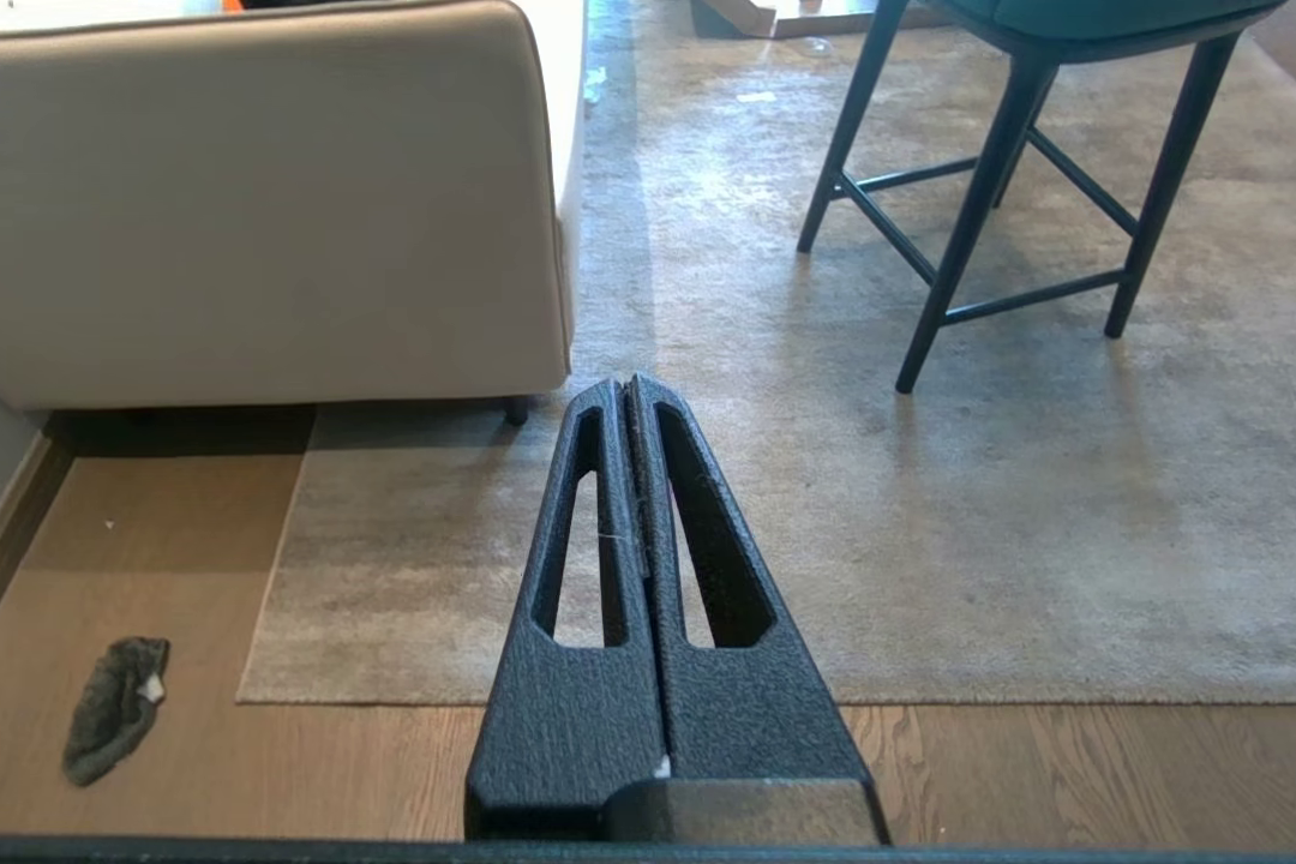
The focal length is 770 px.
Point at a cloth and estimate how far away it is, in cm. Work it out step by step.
Location: (114, 708)
Endpoints: (80, 696), (151, 725)
Size in pixels = sqrt((151 - 80)^2 + (725 - 696)^2) = 77 px
Physical size: about 10.4 cm
Depth = focal length * physical size / size in pixels = 770 * 10.4 / 77 = 104.0 cm
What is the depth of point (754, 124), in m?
1.70
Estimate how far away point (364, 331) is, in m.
1.00
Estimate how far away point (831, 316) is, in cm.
133.2
